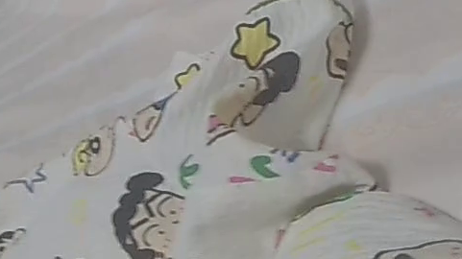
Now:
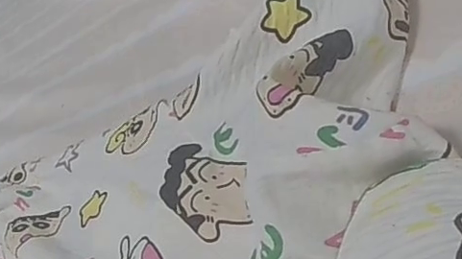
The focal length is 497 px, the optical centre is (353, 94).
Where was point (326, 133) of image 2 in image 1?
[259, 163]
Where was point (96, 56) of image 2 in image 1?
[51, 73]
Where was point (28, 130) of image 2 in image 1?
out of view
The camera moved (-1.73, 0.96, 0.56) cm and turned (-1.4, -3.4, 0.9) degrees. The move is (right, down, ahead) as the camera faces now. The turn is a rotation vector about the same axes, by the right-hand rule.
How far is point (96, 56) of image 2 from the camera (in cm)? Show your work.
In image 1: (51, 73)
Lens distortion: too large to triangulate
Depth ~ 42.0 cm
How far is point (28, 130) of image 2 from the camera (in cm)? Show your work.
In image 1: out of view, so can't triangulate
Depth ~ 39.9 cm
